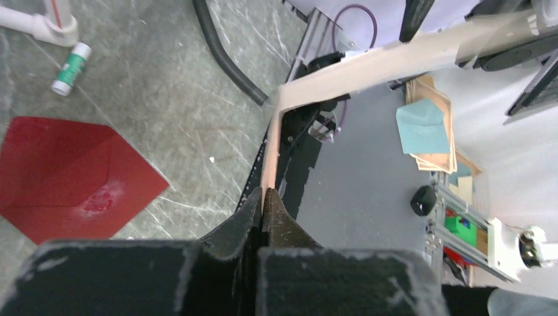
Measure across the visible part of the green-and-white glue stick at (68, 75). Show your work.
Physical span ≈ 8.3 cm
Opposite edges: (58, 93), (86, 44)
Apparent span = sqrt((86 - 58)^2 + (93 - 44)^2) = 56 px
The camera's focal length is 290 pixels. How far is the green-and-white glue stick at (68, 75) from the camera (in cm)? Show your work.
Distance = focal length * physical span / apparent span = 290 * 8.3 / 56 = 43.0 cm
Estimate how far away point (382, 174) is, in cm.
70.6
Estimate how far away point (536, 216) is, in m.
1.755
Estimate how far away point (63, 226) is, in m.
0.365
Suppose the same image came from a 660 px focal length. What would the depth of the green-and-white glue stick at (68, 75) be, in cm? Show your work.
Distance = focal length * physical span / apparent span = 660 * 8.3 / 56 = 97.8 cm
